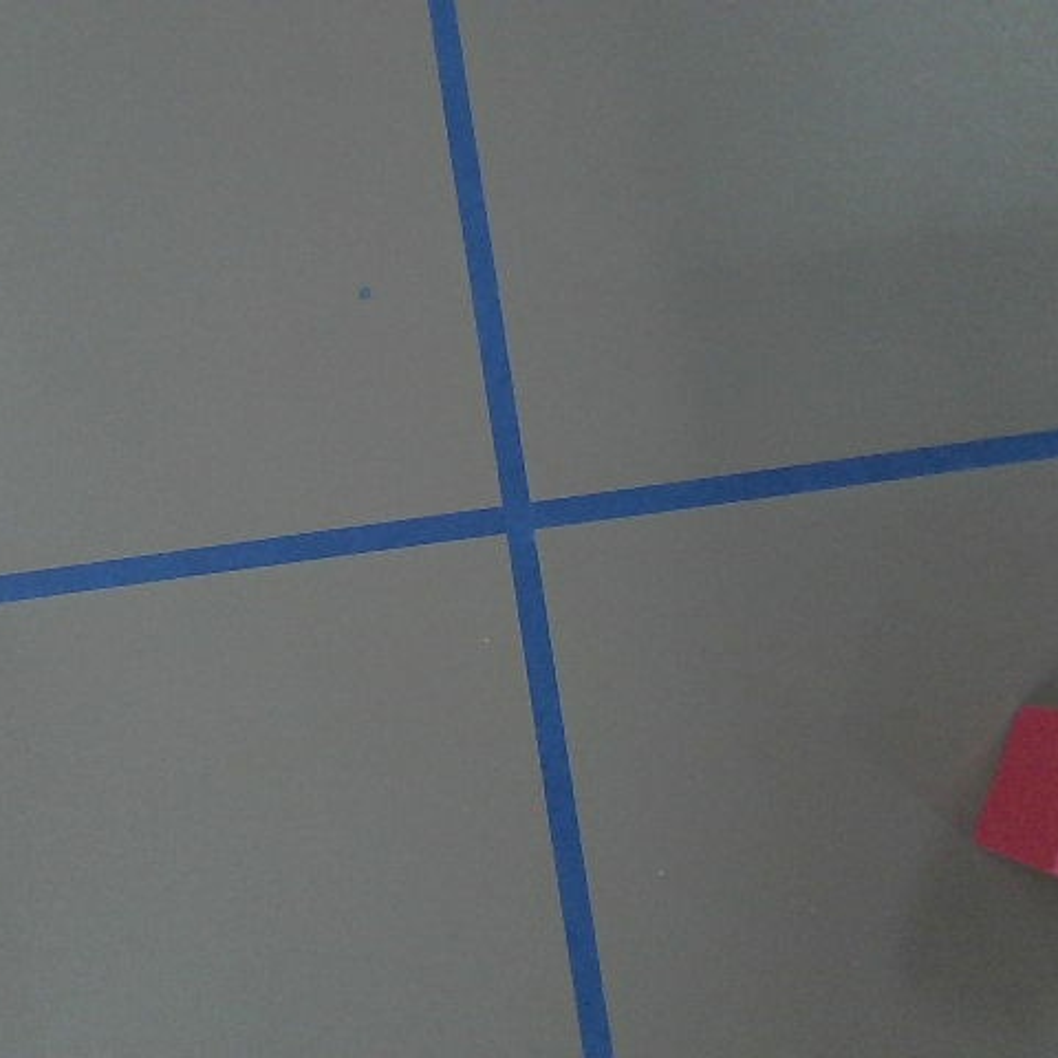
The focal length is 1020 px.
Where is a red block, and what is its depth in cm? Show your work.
Position in the image: (1037, 821)
Opposite edges: (1034, 706), (1034, 867)
Span in pixels = 867 - 706 = 161 px
Actual span: about 5.5 cm
Depth = focal length * actual span / span in pixels = 1020 * 5.5 / 161 = 34.8 cm
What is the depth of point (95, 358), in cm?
38.6
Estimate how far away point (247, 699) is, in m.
0.371
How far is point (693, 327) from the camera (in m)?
0.375
